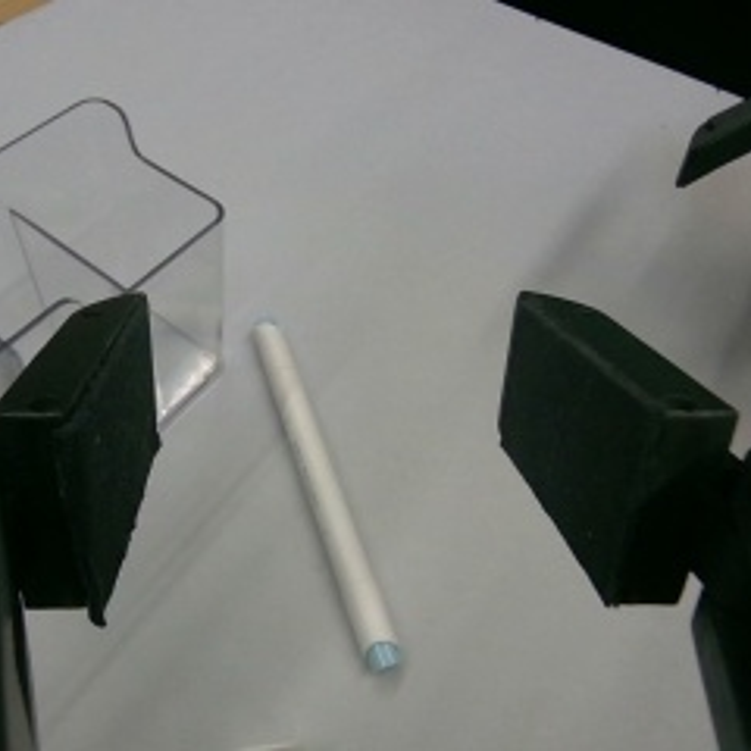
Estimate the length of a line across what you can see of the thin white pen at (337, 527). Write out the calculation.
Actual size ≈ 14.2 cm
Opposite edges: (268, 324), (386, 671)
Size in the image = √((386 - 268)² + (671 - 324)²) = 367 px
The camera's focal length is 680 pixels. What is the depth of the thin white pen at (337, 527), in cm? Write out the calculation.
Distance from the camera = focal length × actual size / size in the image = 680 × 14.2 / 367 = 26.3 cm
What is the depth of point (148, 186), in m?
0.232
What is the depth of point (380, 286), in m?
0.324
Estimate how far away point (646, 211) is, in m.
0.364
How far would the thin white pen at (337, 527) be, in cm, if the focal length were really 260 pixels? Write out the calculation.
Distance from the camera = focal length × actual size / size in the image = 260 × 14.2 / 367 = 10.1 cm
